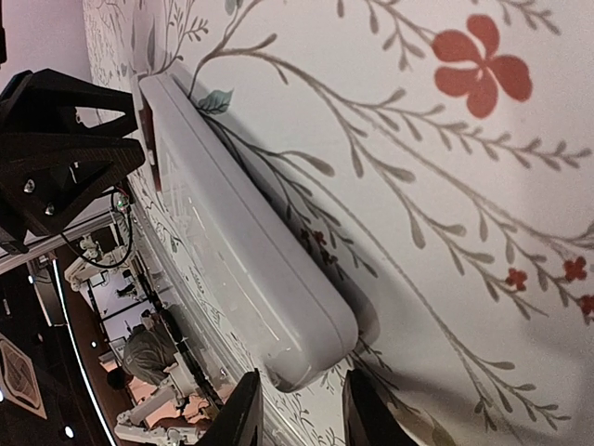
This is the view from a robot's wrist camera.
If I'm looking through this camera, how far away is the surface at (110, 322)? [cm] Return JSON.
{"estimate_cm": 348.5}
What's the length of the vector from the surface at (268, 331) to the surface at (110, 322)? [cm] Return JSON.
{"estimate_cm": 438.0}
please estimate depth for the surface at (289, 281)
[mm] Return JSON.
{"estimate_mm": 75}
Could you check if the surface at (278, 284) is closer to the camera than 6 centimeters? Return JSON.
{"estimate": false}
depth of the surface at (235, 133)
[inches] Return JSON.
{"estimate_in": 3.7}
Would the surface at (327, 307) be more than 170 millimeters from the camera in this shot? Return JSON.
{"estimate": false}
